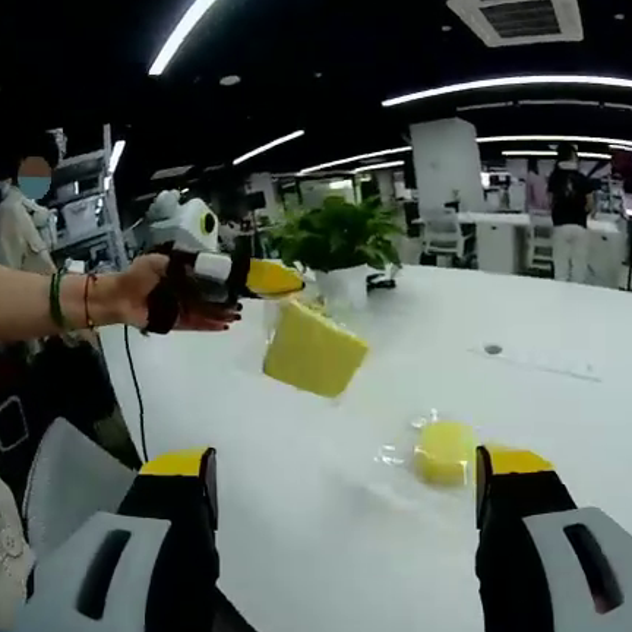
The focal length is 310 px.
Operator: To keep the plant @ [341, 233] from colliding with the small yellow silicone block @ [446, 448], which sideways direction in the image should it not be moved, right or left?
Options: right | left
Robot: right
Operator: If this camera image were flipped horizontally once, which side of the small yellow silicone block @ [446, 448] would the plant be on: left or right?
Options: right | left
Robot: right
